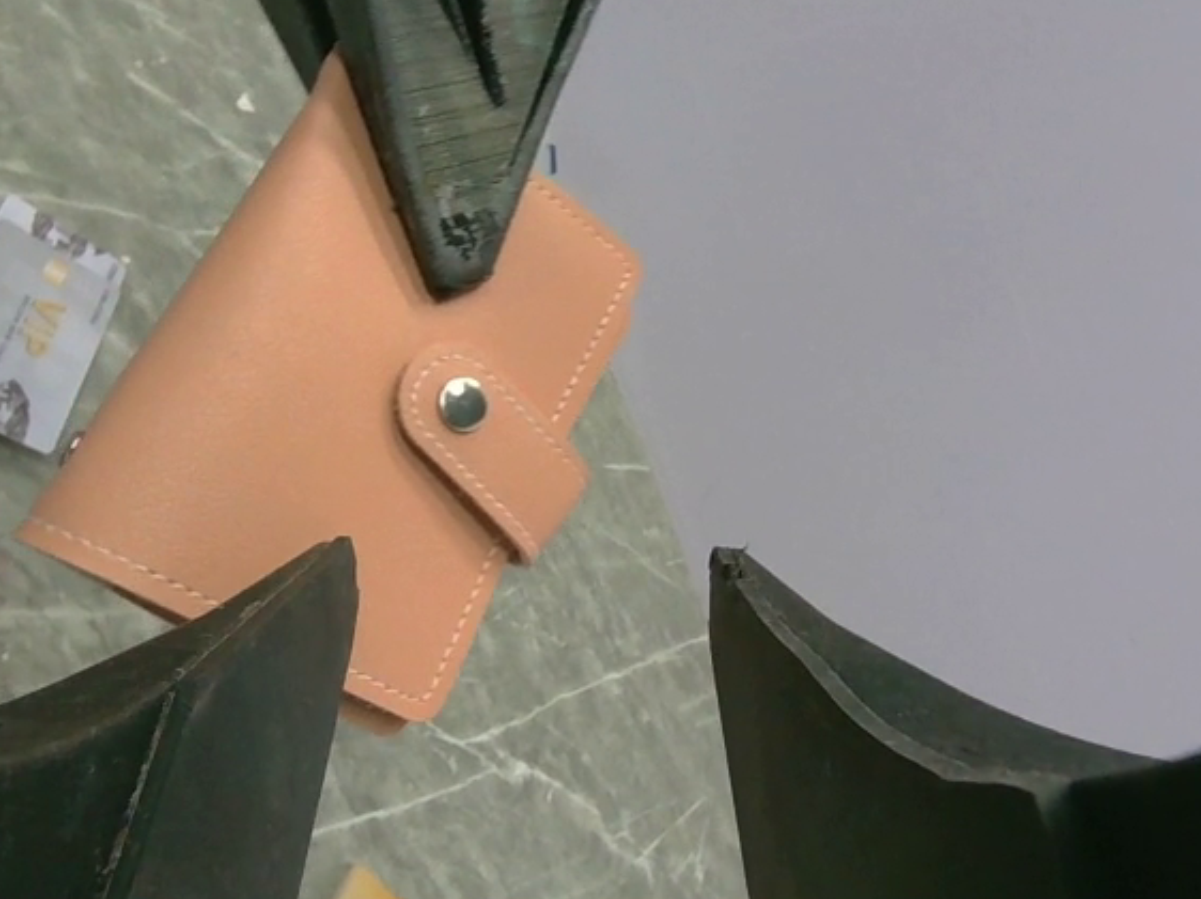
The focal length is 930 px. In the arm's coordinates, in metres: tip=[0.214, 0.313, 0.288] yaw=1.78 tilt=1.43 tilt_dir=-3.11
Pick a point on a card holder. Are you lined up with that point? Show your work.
Card holder: at (334, 408)
Going straight down, the gripper lands at: (420, 595)
Error right in the image ≈ -0.024 m
Error up in the image ≈ 0.026 m
Image right, in the arm's axes = (cos(yaw), sin(yaw)) = (cos(1.78), sin(1.78)) = (-0.208, 0.978)
Image up, in the arm's axes = (-sin(yaw), cos(yaw)) = (-0.978, -0.208)
Move = error right * image right + error up * image up = -0.024 * (-0.208, 0.978) + 0.026 * (-0.978, -0.208) = (-0.020, -0.029) m
New position = tip + move = (0.214, 0.313) + (-0.020, -0.029) = (0.194, 0.284) m
Length of the move = sqrt((-0.020)^2 + (-0.029)^2) = 0.035 m
Lined up (within 0.02 m)? 0.035 >= 0.02, so no
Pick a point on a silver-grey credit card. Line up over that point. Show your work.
Silver-grey credit card: at (26, 314)
Going straight down, the gripper lands at: (420, 595)
Error right in the image ≈ -0.008 m
Error up in the image ≈ 0.164 m
Image right, in the arm's axes = (cos(yaw), sin(yaw)) = (cos(1.78), sin(1.78)) = (-0.208, 0.978)
Image up, in the arm's axes = (-sin(yaw), cos(yaw)) = (-0.978, -0.208)
Move = error right * image right + error up * image up = -0.008 * (-0.208, 0.978) + 0.164 * (-0.978, -0.208) = (-0.159, -0.042) m
New position = tip + move = (0.214, 0.313) + (-0.159, -0.042) = (0.055, 0.271) m
Length of the move = sqrt((-0.159)^2 + (-0.042)^2) = 0.164 m
Lined up to begin with (within 0.02 m)? 0.164 >= 0.02, so no
